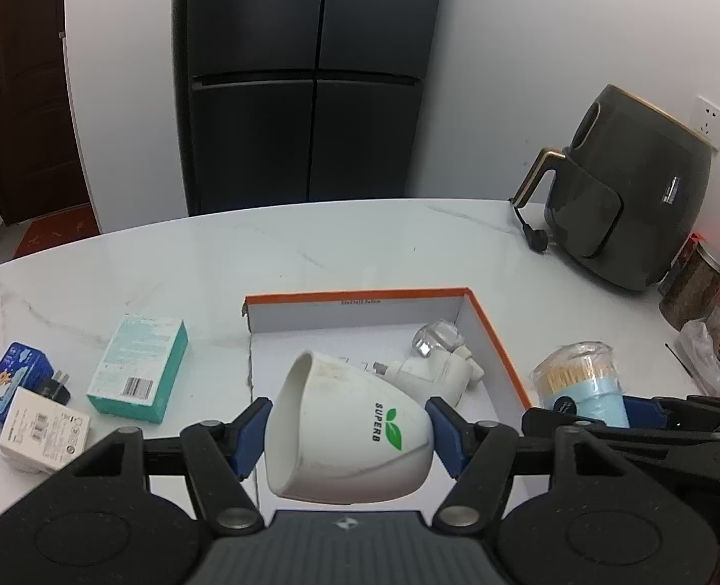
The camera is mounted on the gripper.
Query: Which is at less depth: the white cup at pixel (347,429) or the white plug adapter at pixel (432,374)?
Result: white cup
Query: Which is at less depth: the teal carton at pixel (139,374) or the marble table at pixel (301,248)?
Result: teal carton
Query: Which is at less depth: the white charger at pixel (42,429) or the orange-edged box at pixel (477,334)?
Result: white charger
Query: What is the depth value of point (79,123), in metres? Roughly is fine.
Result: 0.85
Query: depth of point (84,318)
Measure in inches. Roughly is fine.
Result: 14
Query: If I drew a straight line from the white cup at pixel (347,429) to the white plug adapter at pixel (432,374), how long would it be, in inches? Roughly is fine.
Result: 8
